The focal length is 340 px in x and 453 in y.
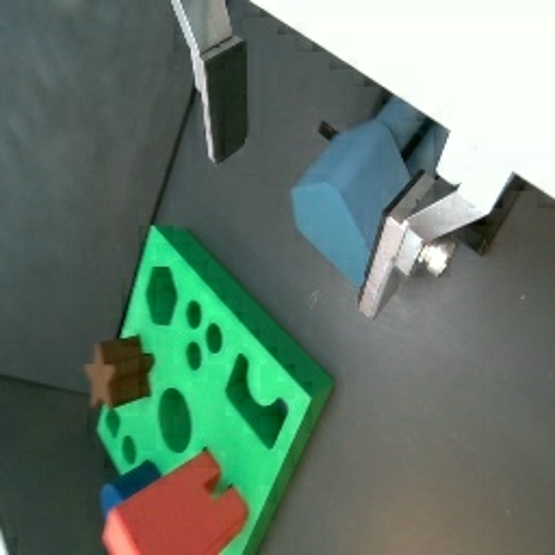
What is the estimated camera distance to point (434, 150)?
235mm

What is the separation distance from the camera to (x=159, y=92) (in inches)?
15.52

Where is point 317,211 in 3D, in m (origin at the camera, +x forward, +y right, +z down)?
(0.196, 0.027, -0.030)

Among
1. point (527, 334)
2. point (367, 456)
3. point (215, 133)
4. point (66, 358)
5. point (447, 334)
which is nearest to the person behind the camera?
point (215, 133)

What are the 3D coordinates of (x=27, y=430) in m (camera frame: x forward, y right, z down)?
(0.453, -0.329, 0.152)

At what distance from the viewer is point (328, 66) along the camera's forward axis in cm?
31.5

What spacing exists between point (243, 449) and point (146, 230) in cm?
25.7

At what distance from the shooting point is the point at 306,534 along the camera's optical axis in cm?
33.5

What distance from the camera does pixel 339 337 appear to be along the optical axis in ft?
1.030

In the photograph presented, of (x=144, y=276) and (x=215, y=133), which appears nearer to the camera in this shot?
(x=215, y=133)

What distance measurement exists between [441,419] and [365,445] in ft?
0.221

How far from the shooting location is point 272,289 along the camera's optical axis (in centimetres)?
35.3

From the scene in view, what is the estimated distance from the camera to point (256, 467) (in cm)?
30.5

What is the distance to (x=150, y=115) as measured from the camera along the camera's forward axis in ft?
1.316

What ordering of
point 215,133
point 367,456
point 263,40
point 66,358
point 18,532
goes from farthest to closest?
point 66,358 > point 18,532 > point 263,40 > point 367,456 > point 215,133

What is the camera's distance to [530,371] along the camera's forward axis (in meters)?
0.237

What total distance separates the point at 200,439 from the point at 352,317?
177mm

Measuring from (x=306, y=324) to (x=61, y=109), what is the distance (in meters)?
0.331

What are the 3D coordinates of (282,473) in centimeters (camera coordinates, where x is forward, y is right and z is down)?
(30.8, 1.1, 13.3)

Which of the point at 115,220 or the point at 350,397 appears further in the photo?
the point at 115,220

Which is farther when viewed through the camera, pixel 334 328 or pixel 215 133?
pixel 334 328

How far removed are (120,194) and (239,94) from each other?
317mm

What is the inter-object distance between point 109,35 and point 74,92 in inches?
2.46
